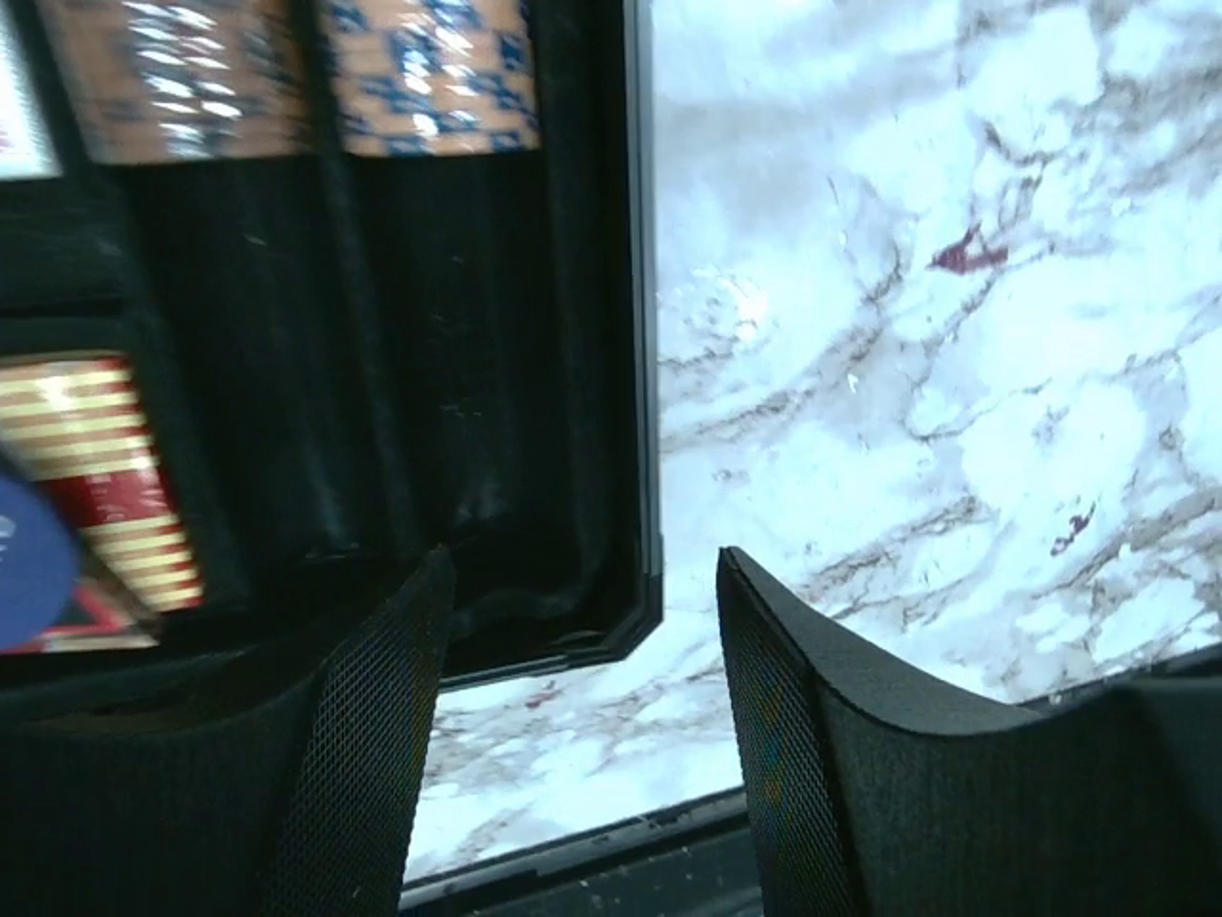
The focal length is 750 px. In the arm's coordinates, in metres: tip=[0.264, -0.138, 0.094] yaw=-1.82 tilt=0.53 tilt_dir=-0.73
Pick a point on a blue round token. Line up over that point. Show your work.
Blue round token: pixel (41, 554)
Spot straight below the gripper: (533, 452)
Gap right in the picture ~ -0.111 m
Gap up in the picture ~ -0.003 m
Picture right, in the arm's axes = (cos(yaw), sin(yaw)) = (cos(-1.82), sin(-1.82)) = (-0.247, -0.969)
Picture up, in the arm's axes = (-sin(yaw), cos(yaw)) = (0.969, -0.247)
Move = gap right * picture right + gap up * picture up = -0.111 * (-0.247, -0.969) + (-0.003) * (0.969, -0.247) = (0.025, 0.108) m
Target = tip + move = (0.264, -0.138) + (0.025, 0.108) = (0.289, -0.030) m
Distance to move = sqrt(0.025**2 + 0.108**2) = 0.111 m
Already lined up (within 0.02 m)? 0.111 >= 0.02, so no
